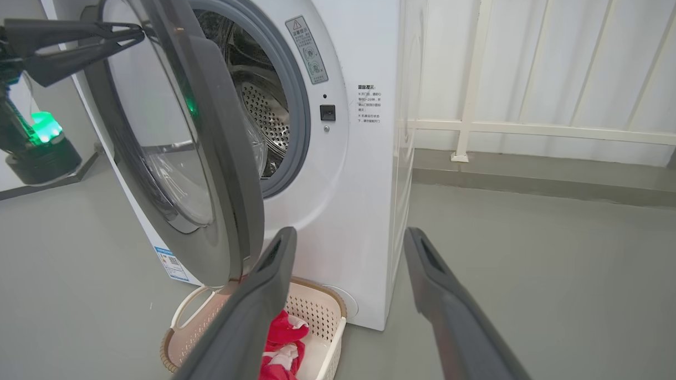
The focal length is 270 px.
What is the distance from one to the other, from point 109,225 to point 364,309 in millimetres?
1061

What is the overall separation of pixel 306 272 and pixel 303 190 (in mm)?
175

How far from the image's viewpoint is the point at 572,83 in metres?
1.002

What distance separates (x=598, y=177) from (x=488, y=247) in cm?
65.2

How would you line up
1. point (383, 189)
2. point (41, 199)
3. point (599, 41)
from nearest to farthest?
point (383, 189) < point (599, 41) < point (41, 199)

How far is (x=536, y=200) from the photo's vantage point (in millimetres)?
992

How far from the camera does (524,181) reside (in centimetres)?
103.3

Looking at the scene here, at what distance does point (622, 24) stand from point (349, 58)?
1.220m

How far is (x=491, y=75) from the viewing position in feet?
3.532

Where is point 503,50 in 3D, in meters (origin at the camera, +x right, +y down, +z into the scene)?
(0.641, -0.543, 1.027)

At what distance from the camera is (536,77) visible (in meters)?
1.029

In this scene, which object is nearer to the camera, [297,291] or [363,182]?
[363,182]

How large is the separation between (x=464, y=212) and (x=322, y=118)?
759 millimetres

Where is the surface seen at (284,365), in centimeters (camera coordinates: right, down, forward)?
(-9.6, 31.4, 47.8)

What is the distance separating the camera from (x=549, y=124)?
1.087 m

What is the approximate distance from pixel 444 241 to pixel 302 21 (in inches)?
28.48

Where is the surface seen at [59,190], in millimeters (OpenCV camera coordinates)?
(-1450, 1, 1348)

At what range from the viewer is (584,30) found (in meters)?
0.918

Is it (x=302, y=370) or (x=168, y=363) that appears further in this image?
(x=302, y=370)

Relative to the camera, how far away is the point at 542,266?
0.705m

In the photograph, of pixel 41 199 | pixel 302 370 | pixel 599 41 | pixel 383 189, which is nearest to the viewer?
pixel 383 189

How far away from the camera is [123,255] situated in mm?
863
